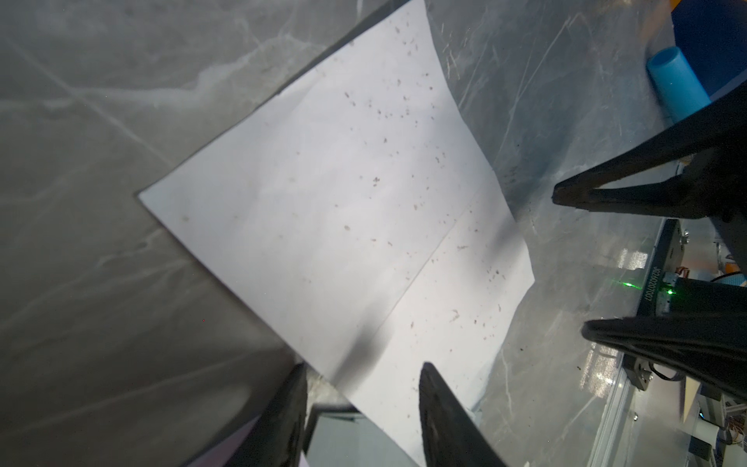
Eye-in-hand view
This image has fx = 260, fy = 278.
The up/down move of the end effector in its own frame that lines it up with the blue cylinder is 10.7 cm up.
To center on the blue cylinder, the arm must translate right.
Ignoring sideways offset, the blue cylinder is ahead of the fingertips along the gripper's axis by 22.6 cm.
